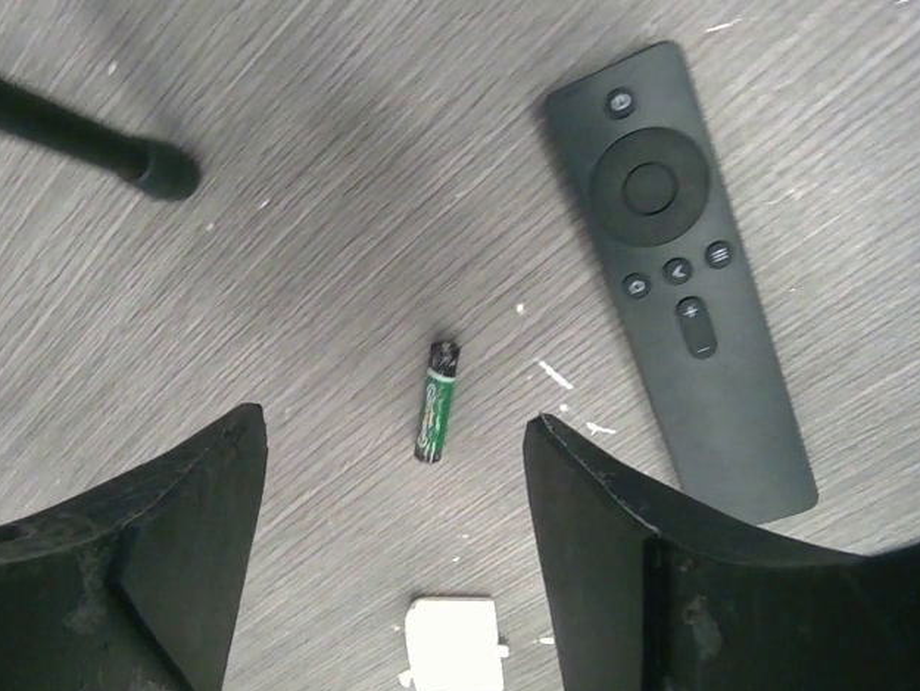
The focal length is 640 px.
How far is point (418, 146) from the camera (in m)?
0.20
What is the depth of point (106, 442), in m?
0.26
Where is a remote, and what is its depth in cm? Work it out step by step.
Position in the image: (626, 125)
Edge pixels: (618, 313), (750, 271)
Apparent size = √((750 - 618)² + (313 - 271)²) = 139 px
Physical size ≈ 3.8 cm
Distance = focal length · physical size / apparent size = 640 · 3.8 / 139 = 17.5 cm
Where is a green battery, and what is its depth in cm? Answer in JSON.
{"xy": [443, 352], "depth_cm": 21.4}
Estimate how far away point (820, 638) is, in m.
0.05
